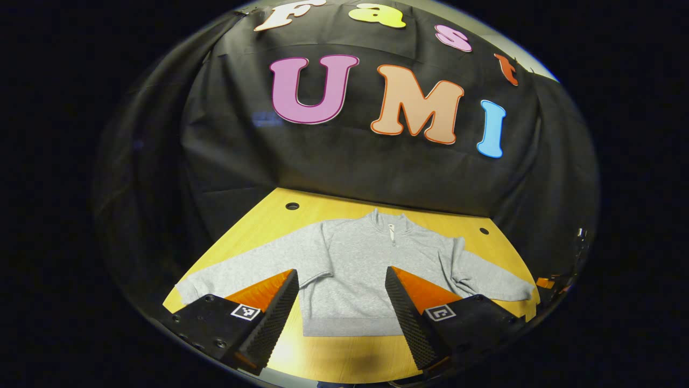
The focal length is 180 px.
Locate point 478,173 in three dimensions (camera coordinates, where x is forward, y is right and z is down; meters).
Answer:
(0.522, 0.528, -0.113)

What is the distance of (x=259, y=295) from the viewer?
3.43 inches

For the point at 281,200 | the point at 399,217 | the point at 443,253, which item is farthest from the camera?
the point at 281,200

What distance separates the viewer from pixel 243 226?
49.4cm

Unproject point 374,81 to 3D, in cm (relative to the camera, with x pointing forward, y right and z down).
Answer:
(41.7, 9.3, -41.4)

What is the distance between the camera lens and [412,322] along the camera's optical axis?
0.067m

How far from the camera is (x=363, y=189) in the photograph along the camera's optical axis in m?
0.660

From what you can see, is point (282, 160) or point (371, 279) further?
point (282, 160)

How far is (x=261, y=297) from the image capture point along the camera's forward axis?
0.279ft

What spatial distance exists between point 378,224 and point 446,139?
1.350ft

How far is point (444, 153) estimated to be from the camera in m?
0.518

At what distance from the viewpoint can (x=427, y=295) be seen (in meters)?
0.087

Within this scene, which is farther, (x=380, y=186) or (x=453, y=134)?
(x=380, y=186)

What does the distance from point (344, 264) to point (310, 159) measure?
43.2cm

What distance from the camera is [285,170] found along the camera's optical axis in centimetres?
66.8

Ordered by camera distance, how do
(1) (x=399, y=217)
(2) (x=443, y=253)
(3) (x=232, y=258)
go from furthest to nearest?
(1) (x=399, y=217), (2) (x=443, y=253), (3) (x=232, y=258)

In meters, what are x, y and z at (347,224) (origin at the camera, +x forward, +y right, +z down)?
(0.543, 0.010, 0.095)

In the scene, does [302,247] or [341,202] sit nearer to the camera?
[302,247]

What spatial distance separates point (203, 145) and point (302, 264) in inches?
26.62

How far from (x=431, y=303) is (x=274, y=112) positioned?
0.691 meters

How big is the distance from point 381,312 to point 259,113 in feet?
2.573

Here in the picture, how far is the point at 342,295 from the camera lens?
0.307 metres

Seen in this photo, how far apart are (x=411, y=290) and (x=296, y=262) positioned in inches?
13.78
